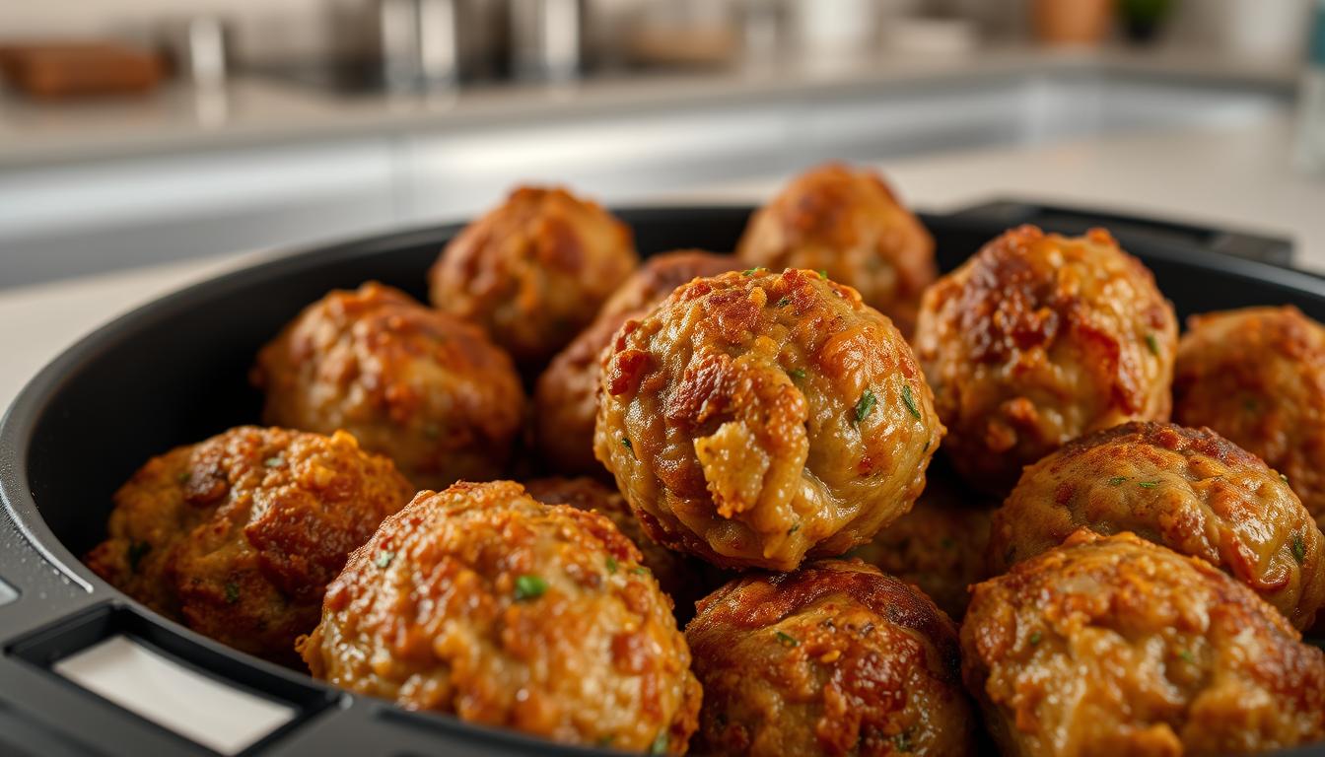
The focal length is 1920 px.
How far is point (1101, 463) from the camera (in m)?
0.248
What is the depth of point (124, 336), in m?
0.282
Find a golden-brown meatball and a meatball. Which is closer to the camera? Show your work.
Golden-brown meatball: pixel (512, 621), depth: about 20.5 cm
Meatball: pixel (763, 421), depth: about 22.9 cm
Comparison: 20.5 < 22.9
Closer to the camera: golden-brown meatball
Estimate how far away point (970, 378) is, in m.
0.270
